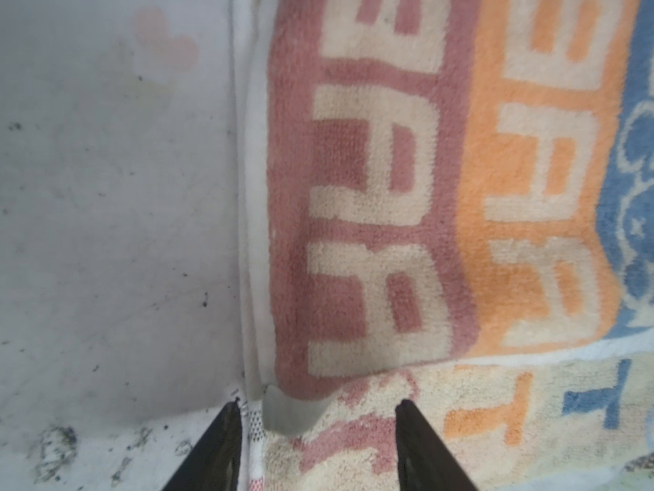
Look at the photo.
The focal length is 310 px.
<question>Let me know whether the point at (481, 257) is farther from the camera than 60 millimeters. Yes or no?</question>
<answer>Yes.</answer>
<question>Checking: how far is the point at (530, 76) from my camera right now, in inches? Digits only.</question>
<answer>3.9</answer>
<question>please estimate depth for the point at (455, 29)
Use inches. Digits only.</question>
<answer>3.5</answer>
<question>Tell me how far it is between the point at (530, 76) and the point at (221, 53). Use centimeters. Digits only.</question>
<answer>9.3</answer>
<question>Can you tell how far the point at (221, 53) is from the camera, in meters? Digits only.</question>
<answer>0.084</answer>
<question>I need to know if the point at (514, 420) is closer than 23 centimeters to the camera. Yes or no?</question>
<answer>Yes.</answer>
